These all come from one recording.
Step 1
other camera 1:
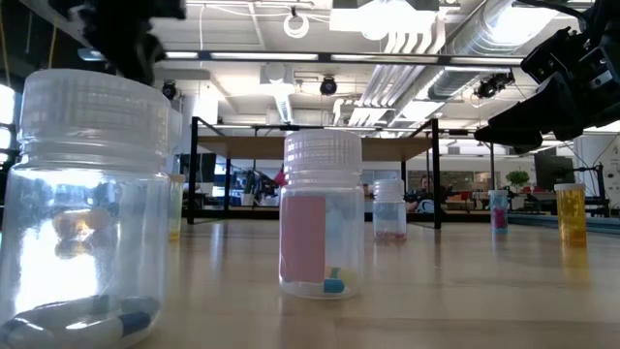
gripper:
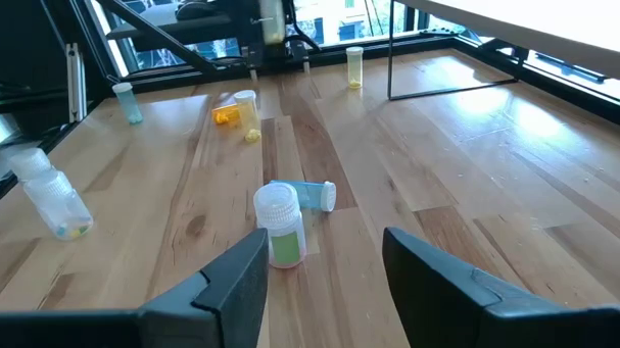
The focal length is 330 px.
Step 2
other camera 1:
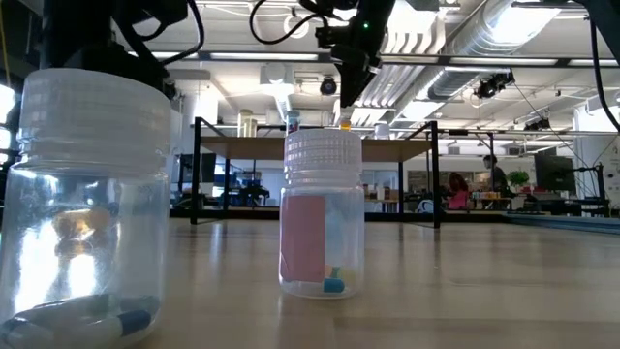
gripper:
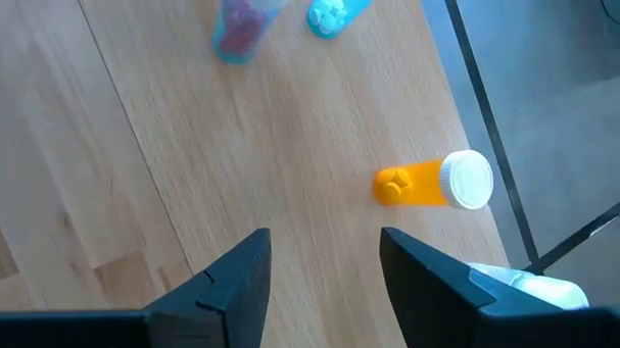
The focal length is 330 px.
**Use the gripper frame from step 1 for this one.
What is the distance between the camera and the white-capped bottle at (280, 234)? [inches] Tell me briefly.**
I'd say 9.3 in.

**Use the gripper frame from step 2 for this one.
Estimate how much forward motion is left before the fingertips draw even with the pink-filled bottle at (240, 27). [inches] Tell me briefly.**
2.3 in.

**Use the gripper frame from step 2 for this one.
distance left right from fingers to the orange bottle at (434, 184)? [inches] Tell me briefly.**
Around 2.0 in to the right.

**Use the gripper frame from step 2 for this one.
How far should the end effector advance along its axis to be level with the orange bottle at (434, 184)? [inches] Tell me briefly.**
About 1.8 in along the axis.

